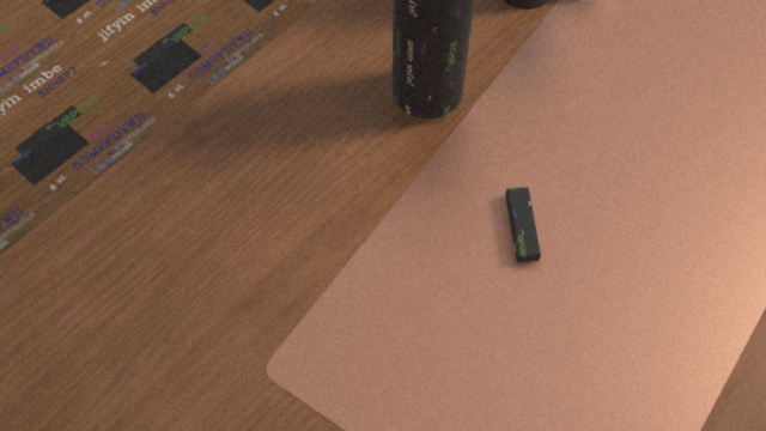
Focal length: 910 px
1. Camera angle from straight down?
About 30°.
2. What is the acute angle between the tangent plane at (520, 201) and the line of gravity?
About 90°.
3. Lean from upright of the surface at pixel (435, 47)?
About 0°.
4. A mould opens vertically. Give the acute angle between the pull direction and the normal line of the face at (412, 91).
About 90°.
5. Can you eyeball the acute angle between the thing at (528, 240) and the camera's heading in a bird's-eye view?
About 4°.
